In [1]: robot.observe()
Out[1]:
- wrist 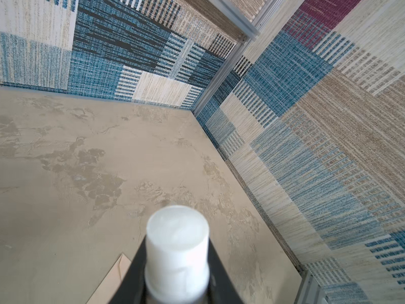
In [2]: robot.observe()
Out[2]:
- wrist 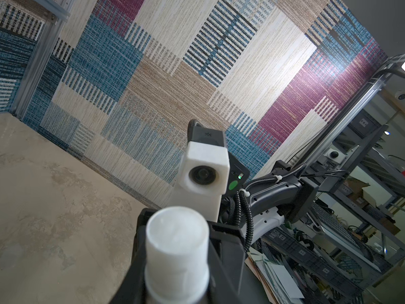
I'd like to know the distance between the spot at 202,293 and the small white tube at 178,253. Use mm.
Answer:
21
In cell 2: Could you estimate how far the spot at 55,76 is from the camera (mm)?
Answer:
548
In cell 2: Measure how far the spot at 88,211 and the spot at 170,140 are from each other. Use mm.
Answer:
353
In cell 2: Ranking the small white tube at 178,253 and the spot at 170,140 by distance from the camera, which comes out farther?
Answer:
spot at 170,140
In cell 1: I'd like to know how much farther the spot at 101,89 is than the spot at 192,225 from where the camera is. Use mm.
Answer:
441
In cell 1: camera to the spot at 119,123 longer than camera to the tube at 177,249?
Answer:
Yes.
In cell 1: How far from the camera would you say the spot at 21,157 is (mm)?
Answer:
274
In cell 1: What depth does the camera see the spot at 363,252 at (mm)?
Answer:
560
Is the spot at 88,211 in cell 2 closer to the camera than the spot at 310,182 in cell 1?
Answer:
Yes.
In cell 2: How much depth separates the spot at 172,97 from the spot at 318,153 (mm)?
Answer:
109
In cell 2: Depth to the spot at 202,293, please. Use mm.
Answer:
63
